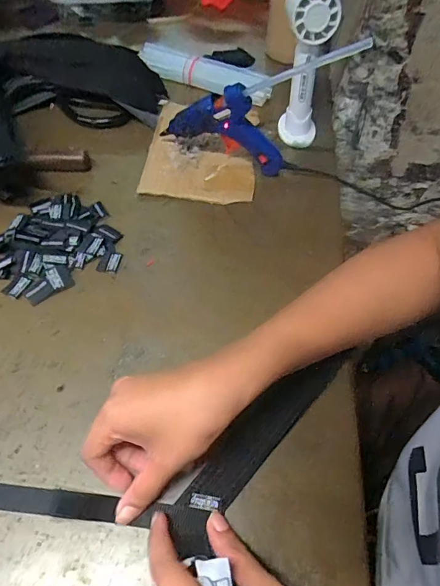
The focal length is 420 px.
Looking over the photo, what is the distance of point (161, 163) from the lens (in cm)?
49.5

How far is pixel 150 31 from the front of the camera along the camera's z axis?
2.260 ft

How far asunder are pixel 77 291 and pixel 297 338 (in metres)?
0.219

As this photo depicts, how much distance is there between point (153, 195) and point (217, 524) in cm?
33.6

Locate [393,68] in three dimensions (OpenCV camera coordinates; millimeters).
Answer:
(194, -252, 466)

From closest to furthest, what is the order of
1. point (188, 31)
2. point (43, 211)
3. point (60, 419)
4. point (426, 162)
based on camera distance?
point (60, 419) < point (43, 211) < point (426, 162) < point (188, 31)

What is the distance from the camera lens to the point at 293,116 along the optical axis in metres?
0.527

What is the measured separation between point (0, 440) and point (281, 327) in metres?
0.227

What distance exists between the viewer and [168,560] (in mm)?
239

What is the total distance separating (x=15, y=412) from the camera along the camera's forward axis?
330mm

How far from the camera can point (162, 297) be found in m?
0.398

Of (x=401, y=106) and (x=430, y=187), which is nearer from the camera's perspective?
(x=401, y=106)

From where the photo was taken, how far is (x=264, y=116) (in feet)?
1.849

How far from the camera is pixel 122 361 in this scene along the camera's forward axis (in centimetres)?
35.9

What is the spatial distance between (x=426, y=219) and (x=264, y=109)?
29.3 centimetres

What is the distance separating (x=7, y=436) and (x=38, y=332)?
0.293ft

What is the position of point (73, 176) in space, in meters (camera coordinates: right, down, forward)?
(-0.164, -0.131, 0.481)

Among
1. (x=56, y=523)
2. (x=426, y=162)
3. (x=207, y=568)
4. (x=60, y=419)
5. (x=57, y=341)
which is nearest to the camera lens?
(x=207, y=568)

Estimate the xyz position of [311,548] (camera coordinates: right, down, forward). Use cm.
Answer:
(6.4, 17.8, 28.6)

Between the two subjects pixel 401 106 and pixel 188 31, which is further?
pixel 188 31

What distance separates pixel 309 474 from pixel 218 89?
1.674 ft

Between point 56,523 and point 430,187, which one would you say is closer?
point 56,523

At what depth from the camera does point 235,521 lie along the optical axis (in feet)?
0.961
